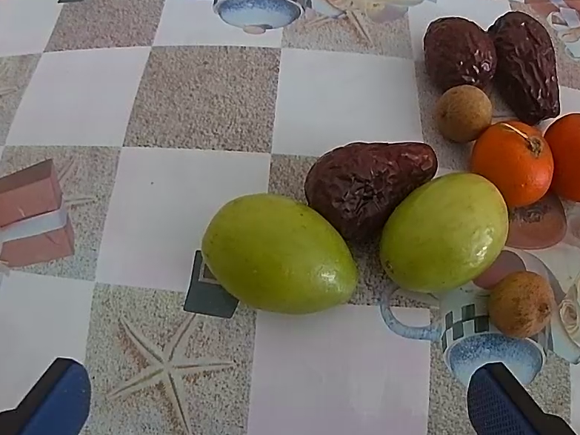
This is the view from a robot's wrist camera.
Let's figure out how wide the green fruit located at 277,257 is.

Roughly 3.7 centimetres.

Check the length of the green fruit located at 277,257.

5.2 centimetres, roughly.

